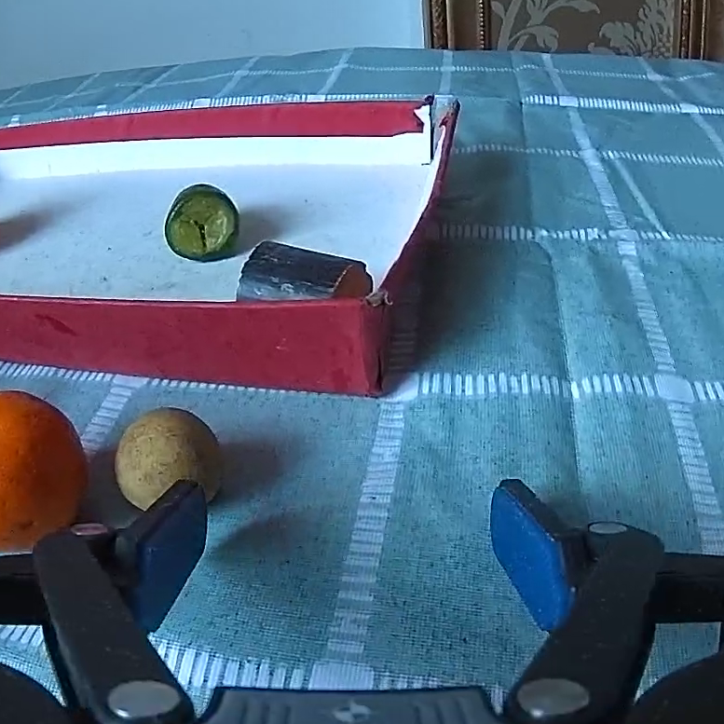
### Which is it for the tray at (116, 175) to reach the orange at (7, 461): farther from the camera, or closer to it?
Closer

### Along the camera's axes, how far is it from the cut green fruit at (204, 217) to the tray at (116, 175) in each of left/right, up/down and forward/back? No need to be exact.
8 centimeters left, then 4 centimeters up, then 10 centimeters forward

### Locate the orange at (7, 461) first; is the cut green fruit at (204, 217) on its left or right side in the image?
Right

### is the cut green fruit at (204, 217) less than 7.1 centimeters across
Yes

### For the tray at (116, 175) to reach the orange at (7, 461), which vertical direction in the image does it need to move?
Down

